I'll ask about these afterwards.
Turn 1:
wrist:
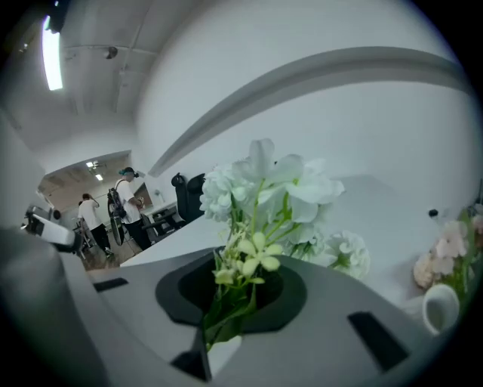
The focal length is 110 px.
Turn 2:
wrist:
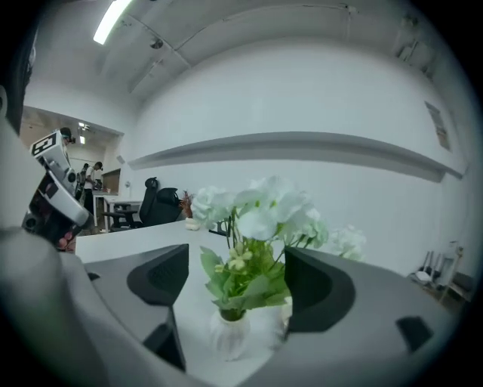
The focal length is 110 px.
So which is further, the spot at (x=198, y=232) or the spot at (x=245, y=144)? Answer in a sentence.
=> That's the spot at (x=245, y=144).
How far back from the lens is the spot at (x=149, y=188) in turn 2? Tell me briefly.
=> Roughly 55.6 inches from the viewpoint.
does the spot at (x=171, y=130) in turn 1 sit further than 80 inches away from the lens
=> No.
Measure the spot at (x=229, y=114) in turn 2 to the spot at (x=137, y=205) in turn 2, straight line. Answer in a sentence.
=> My estimate is 76.4 inches.
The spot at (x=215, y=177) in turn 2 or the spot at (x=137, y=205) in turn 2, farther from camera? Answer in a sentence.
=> I think the spot at (x=137, y=205) in turn 2.
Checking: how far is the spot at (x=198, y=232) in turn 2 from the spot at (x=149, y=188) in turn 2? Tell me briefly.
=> About 50.3 inches.
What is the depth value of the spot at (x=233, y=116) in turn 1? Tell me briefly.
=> Around 33.0 inches.
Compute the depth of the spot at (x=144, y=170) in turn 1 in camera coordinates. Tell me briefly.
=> Somewhere near 81.1 inches.
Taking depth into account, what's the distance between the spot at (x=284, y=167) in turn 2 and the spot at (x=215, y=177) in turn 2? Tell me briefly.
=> Best guess: 24.7 inches.
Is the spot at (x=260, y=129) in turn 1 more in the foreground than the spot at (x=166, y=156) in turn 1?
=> Yes.
